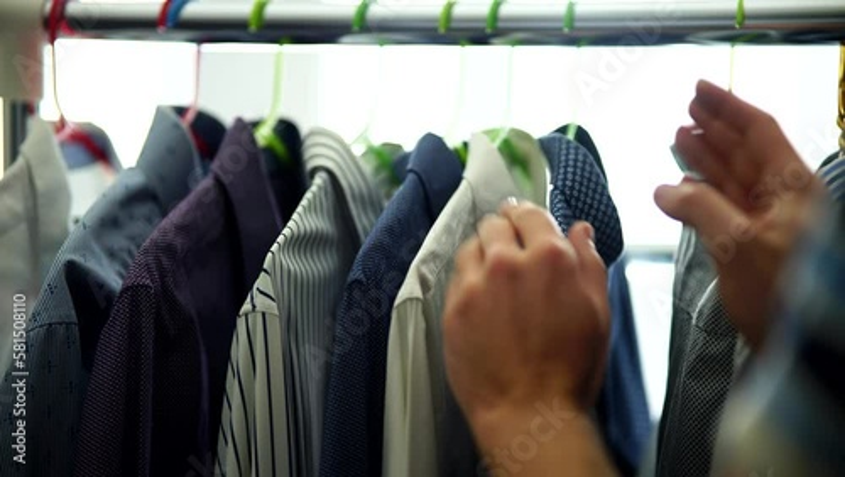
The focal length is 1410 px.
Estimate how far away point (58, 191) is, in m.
1.092
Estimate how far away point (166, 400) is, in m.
0.992
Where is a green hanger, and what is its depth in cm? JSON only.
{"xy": [374, 149], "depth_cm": 116.2}
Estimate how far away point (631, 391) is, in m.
1.236
